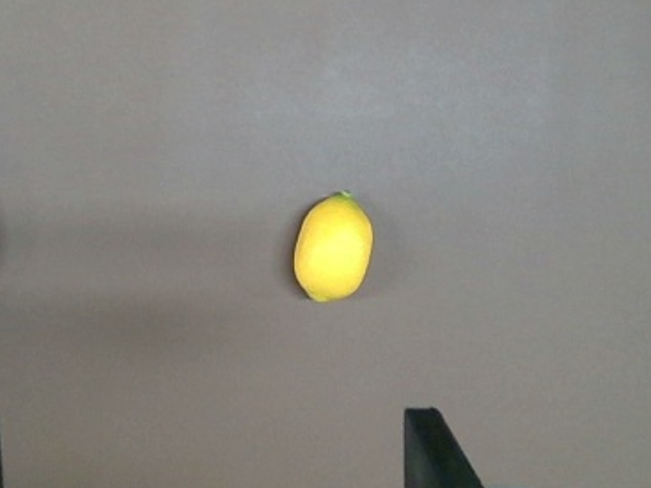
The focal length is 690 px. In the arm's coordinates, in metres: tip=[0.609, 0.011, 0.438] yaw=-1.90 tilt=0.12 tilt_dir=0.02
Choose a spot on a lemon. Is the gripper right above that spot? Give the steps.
Lemon: at (334, 245)
Spot straight below the gripper: (253, 236)
Gap right in the image ≈ 0.065 m
Gap up in the image ≈ -0.003 m
Image right, in the arm's axes = (cos(yaw), sin(yaw)) = (cos(-1.90), sin(-1.90)) = (-0.323, -0.946)
Image up, in the arm's axes = (-sin(yaw), cos(yaw)) = (0.946, -0.323)
Move = gap right × image right + gap up × image up = 0.065 × (-0.323, -0.946) + (-0.003) × (0.946, -0.323) = (-0.024, -0.061) m
Target = tip + move = (0.609, 0.011) + (-0.024, -0.061) = (0.585, -0.050) m
Length of the move = √((-0.024)² + (-0.061)²) = 0.066 m
Lined up (within 0.02 m)? 0.066 ≥ 0.02, so no
